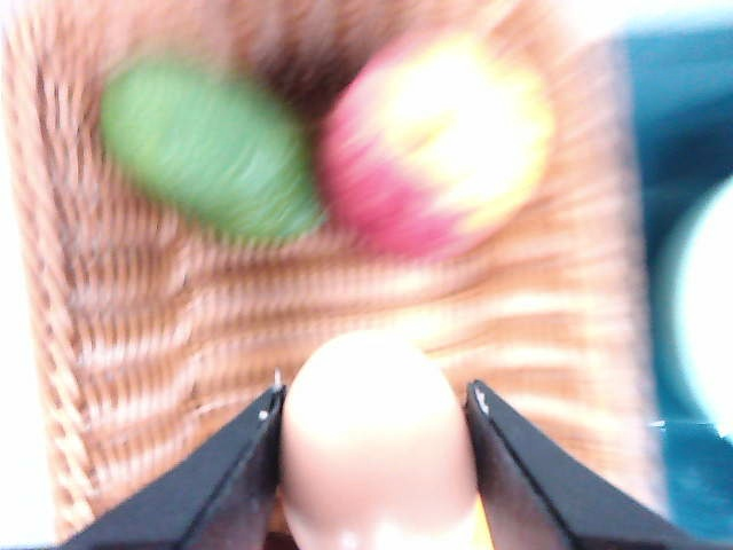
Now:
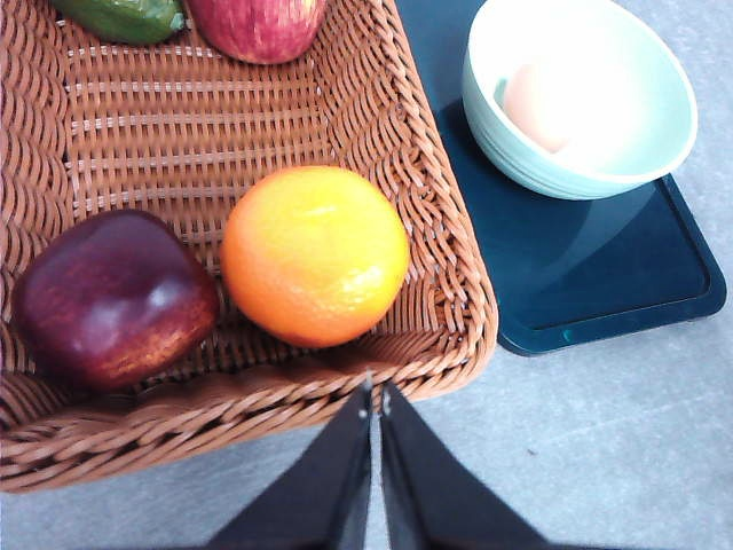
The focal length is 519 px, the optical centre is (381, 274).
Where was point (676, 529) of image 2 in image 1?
out of view
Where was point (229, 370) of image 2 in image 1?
out of view
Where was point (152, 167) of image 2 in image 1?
hidden
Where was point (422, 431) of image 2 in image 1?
on the gripper
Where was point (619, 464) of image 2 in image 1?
out of view
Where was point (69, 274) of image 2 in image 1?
out of view
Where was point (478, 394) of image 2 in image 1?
out of view
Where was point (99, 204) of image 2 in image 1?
hidden
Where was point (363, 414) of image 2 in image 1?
on the gripper
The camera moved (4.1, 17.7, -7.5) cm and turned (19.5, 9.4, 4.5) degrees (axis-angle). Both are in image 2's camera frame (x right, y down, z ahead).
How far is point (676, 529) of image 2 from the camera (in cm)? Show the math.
In image 1: out of view, so can't triangulate
Estimated depth ≈ 26.2 cm
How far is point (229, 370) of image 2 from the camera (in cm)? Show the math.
In image 1: out of view, so can't triangulate
Estimated depth ≈ 22.8 cm
